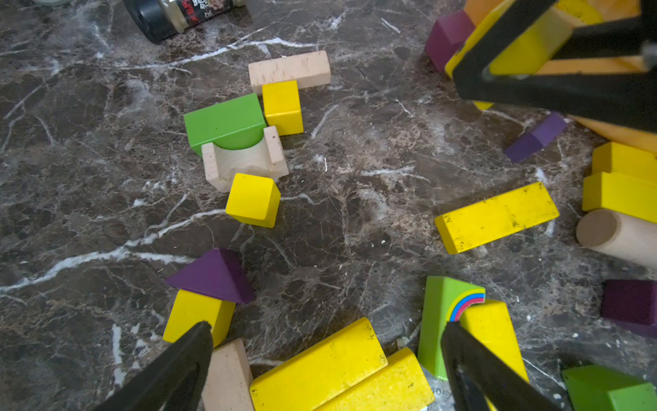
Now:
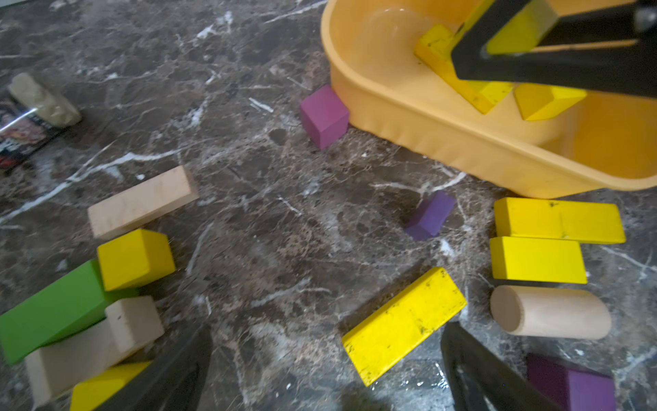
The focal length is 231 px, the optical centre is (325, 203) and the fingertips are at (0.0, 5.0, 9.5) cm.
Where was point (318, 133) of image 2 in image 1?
[449, 45]
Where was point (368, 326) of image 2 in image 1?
[466, 207]
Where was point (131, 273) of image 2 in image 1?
[286, 109]
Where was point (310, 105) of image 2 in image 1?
[444, 21]
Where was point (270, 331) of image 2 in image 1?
[374, 197]
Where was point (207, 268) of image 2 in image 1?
[328, 137]
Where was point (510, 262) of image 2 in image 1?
[606, 193]
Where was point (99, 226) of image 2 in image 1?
[255, 79]
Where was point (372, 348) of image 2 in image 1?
[467, 225]
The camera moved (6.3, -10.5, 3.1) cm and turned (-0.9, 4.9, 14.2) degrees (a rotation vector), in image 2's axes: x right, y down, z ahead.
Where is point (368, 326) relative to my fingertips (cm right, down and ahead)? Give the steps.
Match in image 1: (466, 207)
Lens distortion: small
Without the rotation = (466, 207) rotated by (0.9, -4.9, -14.2) degrees = (437, 173)
Parallax in y = 173 - 326 = -153 px
Pixels from centre = 173 - 203 = -30 px
Depth = (focal length * move down - pixels from centre * move ahead) / parallax = (231 * (-10.5) - (-30) * 3.1) / (-153) = (-2425.5 - (-93)) / (-153) = -2332.5 / (-153) = 15.2 cm
Right of the camera ~ 2.8 cm
Down from the camera ~ 7.6 cm
Offset = (right, down, depth) - fingertips = (2.8, 7.6, 15.2) - (0.0, 5.0, 9.5) = (2.8, 2.6, 5.7) cm
Between the fingers? no
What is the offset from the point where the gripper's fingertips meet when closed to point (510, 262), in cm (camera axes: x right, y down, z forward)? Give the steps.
Match in image 1: (606, 193)
Lens distortion: small
Without the rotation = (606, 193) rotated by (0.9, -4.9, -14.2) degrees = (552, 130)
Parallax in y = 130 - 262 = -132 px
Pixels from centre = 130 - 203 = -73 px
Depth = (focal length * move down - pixels from centre * move ahead) / parallax = (231 * (-10.5) - (-73) * 3.1) / (-132) = (-2425.5 - (-226.3)) / (-132) = -2199.2 / (-132) = 16.7 cm
Right of the camera ~ 13.4 cm
Down from the camera ~ 4.0 cm
Offset = (right, down, depth) - fingertips = (13.4, 4.0, 16.7) - (0.0, 5.0, 9.5) = (13.4, -1.0, 7.2) cm
Between the fingers? no
